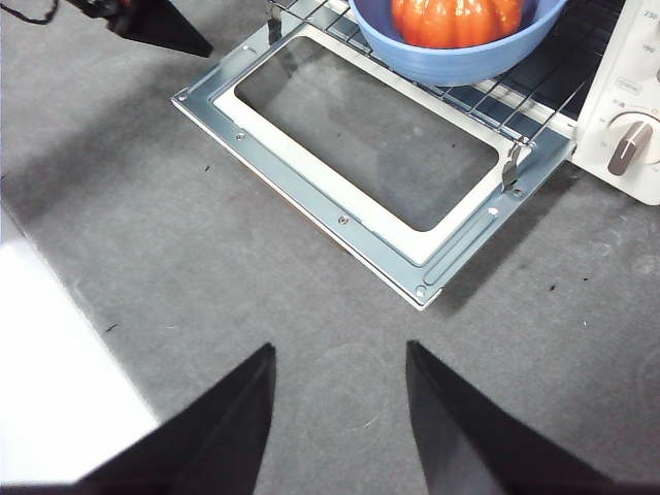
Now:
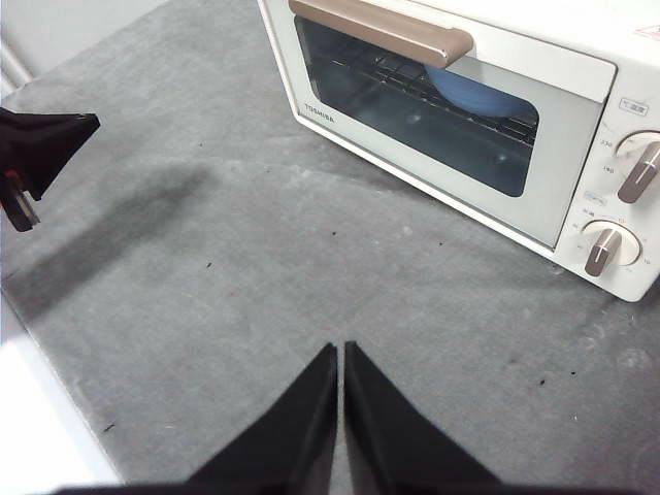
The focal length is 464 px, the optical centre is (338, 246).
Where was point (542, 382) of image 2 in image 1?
[552, 287]
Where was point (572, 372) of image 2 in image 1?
[585, 278]
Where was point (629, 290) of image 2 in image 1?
[653, 192]
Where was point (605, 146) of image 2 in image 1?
[649, 19]
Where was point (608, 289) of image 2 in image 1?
[630, 191]
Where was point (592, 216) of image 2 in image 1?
[622, 107]
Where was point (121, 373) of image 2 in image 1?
[121, 276]
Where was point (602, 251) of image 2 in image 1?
[630, 145]
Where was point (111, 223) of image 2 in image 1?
[103, 124]
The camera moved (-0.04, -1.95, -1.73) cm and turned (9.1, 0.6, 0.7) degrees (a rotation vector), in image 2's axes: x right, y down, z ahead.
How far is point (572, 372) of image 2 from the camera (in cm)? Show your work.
Match in image 1: (585, 278)
Lens distortion: small
With the camera's turn undone = (585, 278) rotated by (-9.1, -0.6, -0.7) degrees = (585, 350)
Disparity in y = 350 - 372 = -22 px
Pixels from centre = 350 - 246 = 104 px
Depth = (focal length · move down - pixels from centre · move ahead) / disparity = (464 · (-1.95) - 104 · (-1.73)) / (-22) = (-904.8 - (-179.92)) / (-22) = -724.88 / (-22) = 32.9 cm
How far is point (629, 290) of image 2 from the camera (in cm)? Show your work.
Match in image 1: (653, 192)
Lens distortion: small
With the camera's turn undone = (653, 192) rotated by (-9.1, -0.6, -0.7) degrees = (644, 262)
Disparity in y = 262 - 290 = -28 px
Pixels from centre = 262 - 246 = 16 px
Depth = (focal length · move down - pixels from centre · move ahead) / disparity = (464 · (-1.95) - 16 · (-1.73)) / (-28) = (-904.8 - (-27.68)) / (-28) = -877.12 / (-28) = 31.3 cm
